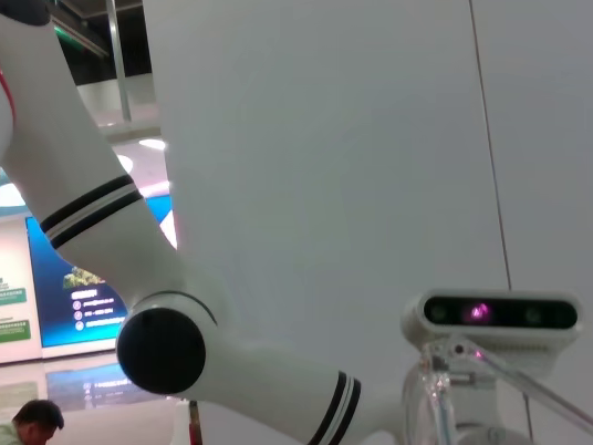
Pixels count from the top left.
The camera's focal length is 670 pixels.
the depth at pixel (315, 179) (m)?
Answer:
0.774
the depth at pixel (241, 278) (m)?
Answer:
0.796
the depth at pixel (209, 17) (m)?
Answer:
0.808
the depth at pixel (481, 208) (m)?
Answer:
0.731
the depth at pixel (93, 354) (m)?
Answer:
4.963
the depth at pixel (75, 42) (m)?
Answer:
3.968
